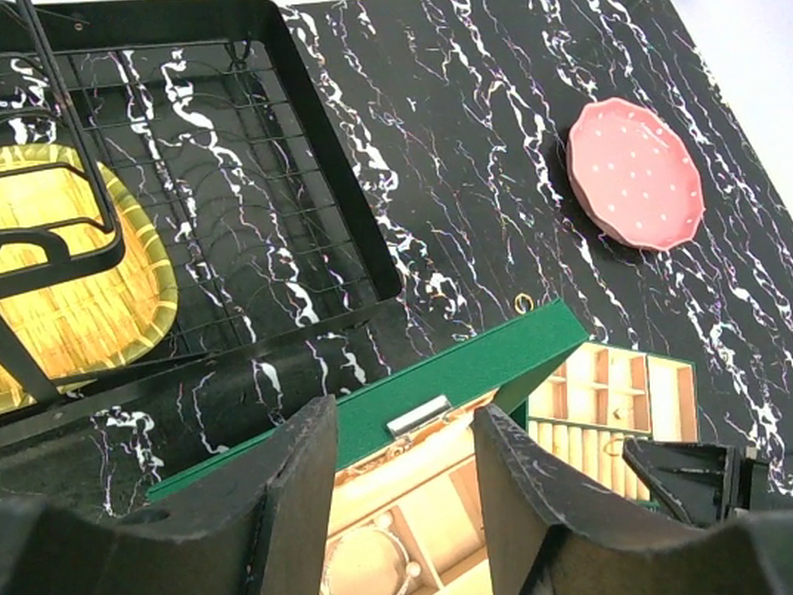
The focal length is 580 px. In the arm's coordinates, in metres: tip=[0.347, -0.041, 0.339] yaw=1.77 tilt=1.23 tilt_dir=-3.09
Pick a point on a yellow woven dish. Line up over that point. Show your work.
Yellow woven dish: at (90, 324)
Where the gripper would land: (251, 495)
Offset right in the image: about -0.123 m
Offset up in the image: about 0.107 m
Image right, in the arm's axes = (cos(yaw), sin(yaw)) = (cos(1.77), sin(1.77)) = (-0.198, 0.980)
Image up, in the arm's axes = (-sin(yaw), cos(yaw)) = (-0.980, -0.198)
Move = offset right * image right + offset up * image up = -0.123 * (-0.198, 0.980) + 0.107 * (-0.980, -0.198) = (-0.081, -0.142) m
Target = tip + move = (0.347, -0.041) + (-0.081, -0.142) = (0.266, -0.183) m
Length of the move = sqrt((-0.081)^2 + (-0.142)^2) = 0.163 m
Lined up already (within 0.02 m)? 0.163 >= 0.02, so no
